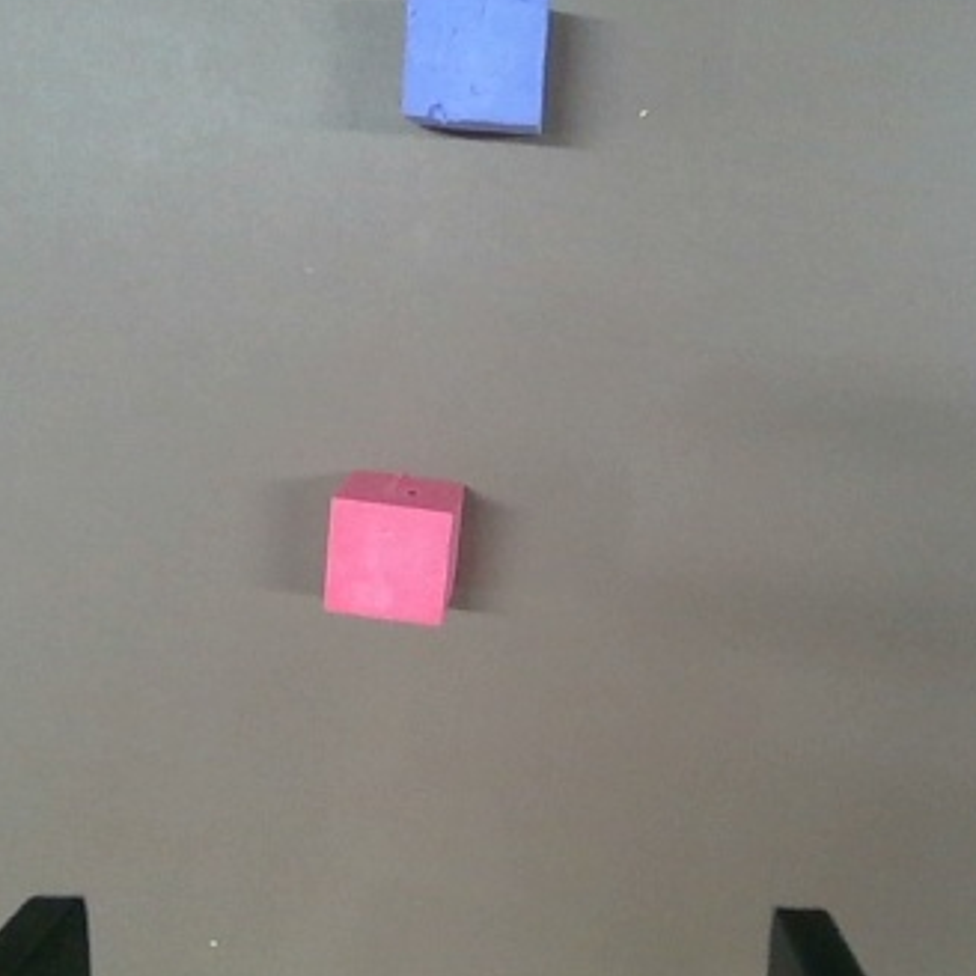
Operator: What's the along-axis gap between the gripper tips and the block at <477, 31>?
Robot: Approx. 36 cm.
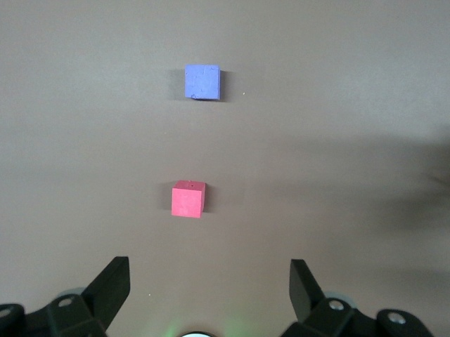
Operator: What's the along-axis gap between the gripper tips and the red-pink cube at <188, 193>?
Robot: Approx. 39 cm.
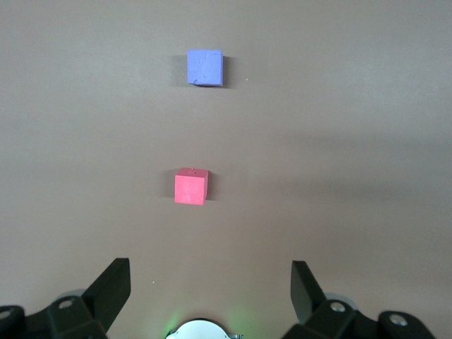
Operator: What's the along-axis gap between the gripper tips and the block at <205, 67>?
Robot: Approx. 35 cm.
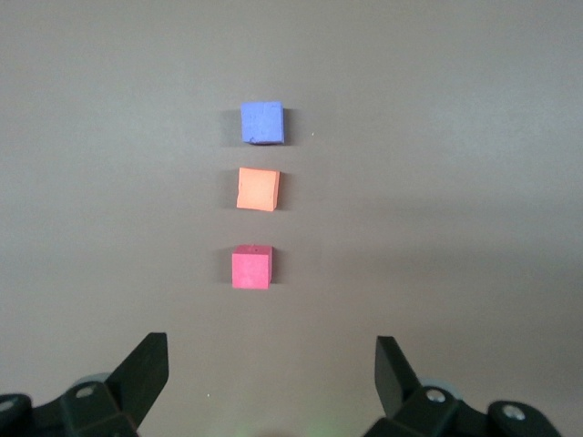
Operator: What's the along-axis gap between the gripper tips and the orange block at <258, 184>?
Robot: Approx. 40 cm.
